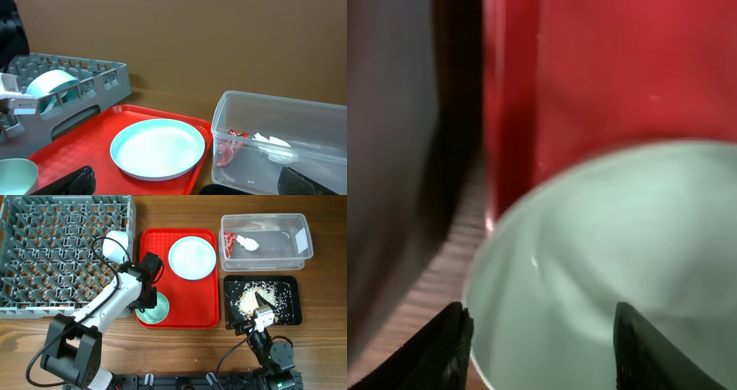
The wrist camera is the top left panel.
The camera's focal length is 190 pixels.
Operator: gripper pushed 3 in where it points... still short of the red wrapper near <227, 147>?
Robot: Yes
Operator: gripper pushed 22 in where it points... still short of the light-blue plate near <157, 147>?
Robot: No
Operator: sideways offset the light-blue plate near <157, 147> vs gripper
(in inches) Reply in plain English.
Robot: The left/right gap between the gripper fingers and the light-blue plate near <157, 147> measures 2.5 in left.
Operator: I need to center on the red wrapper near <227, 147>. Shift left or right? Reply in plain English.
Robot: Horizontally, the red wrapper near <227, 147> is offset from the gripper to the right.
